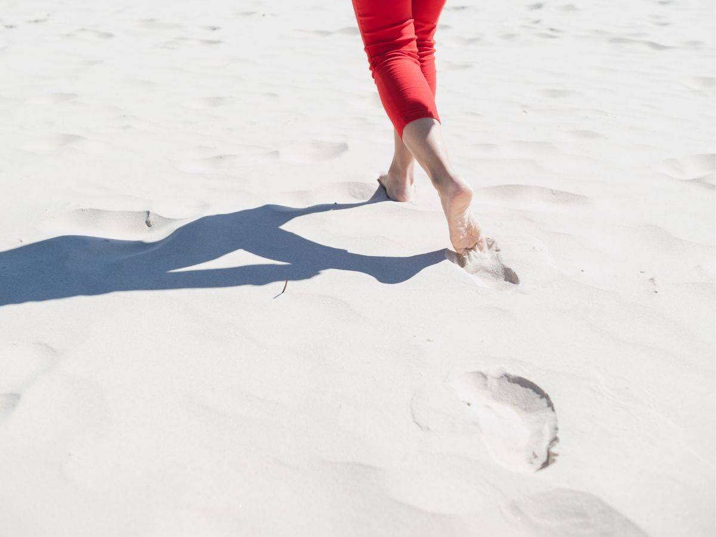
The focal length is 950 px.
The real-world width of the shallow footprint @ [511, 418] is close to 16 centimetres.
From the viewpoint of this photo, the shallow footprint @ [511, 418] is 190 centimetres away.
